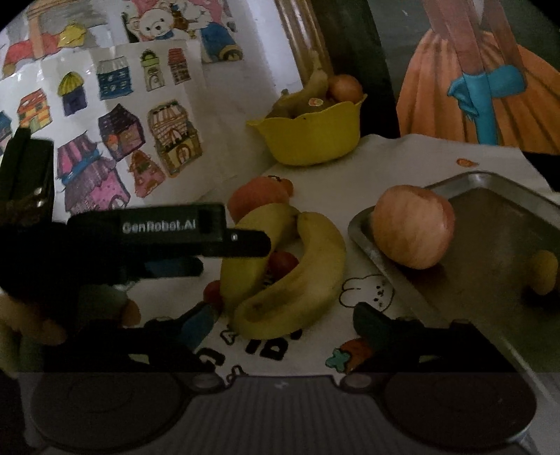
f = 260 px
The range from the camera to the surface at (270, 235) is 8.1 inches.
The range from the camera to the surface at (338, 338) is 6.1 inches.
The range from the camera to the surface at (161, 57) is 10.7 inches.
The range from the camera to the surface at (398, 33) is 18.3 inches.
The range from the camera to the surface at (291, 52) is 17.9 inches.
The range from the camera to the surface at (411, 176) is 12.2 inches.
